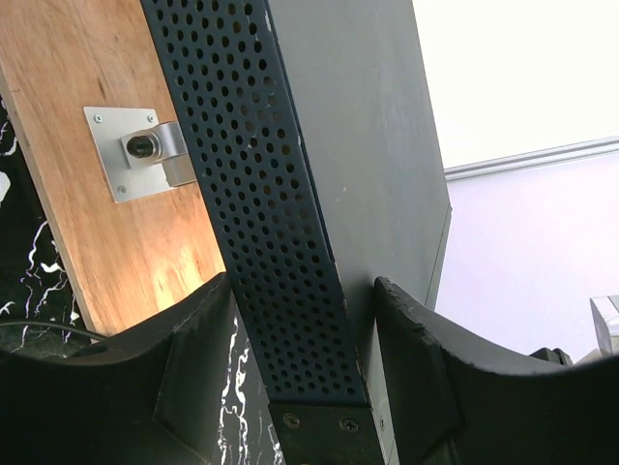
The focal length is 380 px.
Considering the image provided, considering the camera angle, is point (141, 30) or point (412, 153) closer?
point (412, 153)

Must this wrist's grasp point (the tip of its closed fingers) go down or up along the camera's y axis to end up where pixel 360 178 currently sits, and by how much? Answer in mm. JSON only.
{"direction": "up", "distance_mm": 43}

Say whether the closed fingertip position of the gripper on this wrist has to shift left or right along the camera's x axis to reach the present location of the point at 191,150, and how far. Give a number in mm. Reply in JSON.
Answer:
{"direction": "left", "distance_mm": 37}

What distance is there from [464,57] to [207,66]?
957mm

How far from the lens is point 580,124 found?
0.863 meters

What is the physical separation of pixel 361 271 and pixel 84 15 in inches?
17.01

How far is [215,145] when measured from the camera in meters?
0.121

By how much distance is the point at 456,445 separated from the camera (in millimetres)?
66

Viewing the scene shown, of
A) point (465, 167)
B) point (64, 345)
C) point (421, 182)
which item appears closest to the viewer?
point (421, 182)

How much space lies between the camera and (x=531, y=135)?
0.903 metres

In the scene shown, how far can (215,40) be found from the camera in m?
0.108

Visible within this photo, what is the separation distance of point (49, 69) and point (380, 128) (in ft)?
1.089

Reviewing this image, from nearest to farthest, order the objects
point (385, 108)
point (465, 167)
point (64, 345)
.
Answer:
1. point (385, 108)
2. point (64, 345)
3. point (465, 167)

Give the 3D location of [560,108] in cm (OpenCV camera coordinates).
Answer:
(58.0, -29.5, 86.8)

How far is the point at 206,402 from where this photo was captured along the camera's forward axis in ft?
0.307

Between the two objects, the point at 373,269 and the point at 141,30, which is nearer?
the point at 373,269

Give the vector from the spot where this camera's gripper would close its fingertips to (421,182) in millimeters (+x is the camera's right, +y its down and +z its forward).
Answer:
(92, -63, 160)

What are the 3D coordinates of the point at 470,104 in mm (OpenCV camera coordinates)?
(394, -325, 924)

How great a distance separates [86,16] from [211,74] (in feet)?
1.285

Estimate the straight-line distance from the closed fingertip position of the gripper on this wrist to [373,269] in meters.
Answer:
0.028

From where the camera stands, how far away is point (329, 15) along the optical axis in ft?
0.490

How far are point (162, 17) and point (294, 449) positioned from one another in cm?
15.9

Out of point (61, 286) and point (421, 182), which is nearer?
point (421, 182)

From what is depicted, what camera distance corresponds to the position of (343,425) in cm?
13.5

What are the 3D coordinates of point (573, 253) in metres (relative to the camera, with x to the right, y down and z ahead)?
(0.593, 0.039, 0.844)

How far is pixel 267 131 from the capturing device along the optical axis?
0.112m

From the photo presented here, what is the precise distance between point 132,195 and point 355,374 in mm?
369
